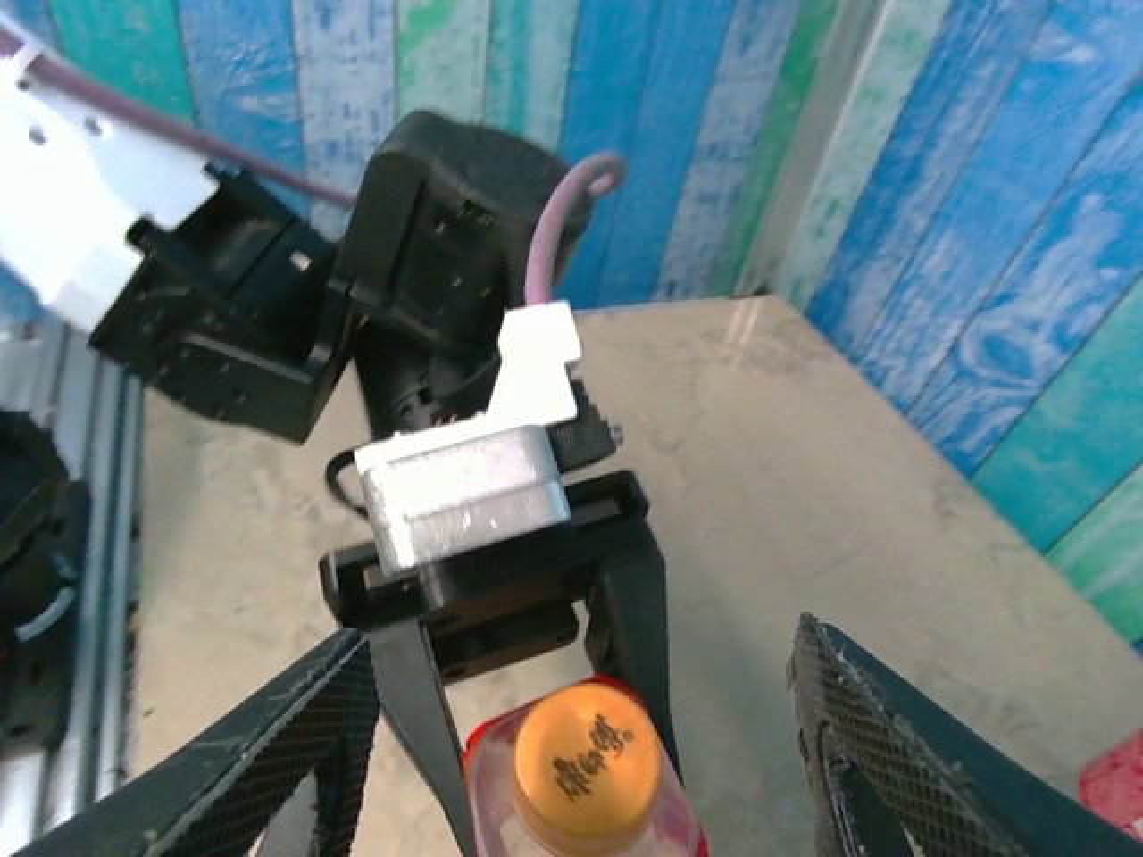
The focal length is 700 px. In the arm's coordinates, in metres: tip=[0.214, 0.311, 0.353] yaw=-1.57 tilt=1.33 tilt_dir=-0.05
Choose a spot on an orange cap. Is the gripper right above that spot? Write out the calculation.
Orange cap: at (575, 772)
Where the gripper would land: (535, 798)
Error right in the image ≈ 0.007 m
Error up in the image ≈ 0.005 m
Image right, in the arm's axes = (cos(yaw), sin(yaw)) = (cos(-1.57), sin(-1.57)) = (0.001, -1.000)
Image up, in the arm's axes = (-sin(yaw), cos(yaw)) = (1.000, 0.001)
Move = error right × image right + error up × image up = 0.007 × (0.001, -1.000) + 0.005 × (1.000, 0.001) = (0.005, -0.007) m
Target = tip + move = (0.214, 0.311) + (0.005, -0.007) = (0.219, 0.304) m
Length of the move = √(0.005² + (-0.007)²) = 0.009 m
Lined up (within 0.02 m)? 0.009 < 0.02, so yes
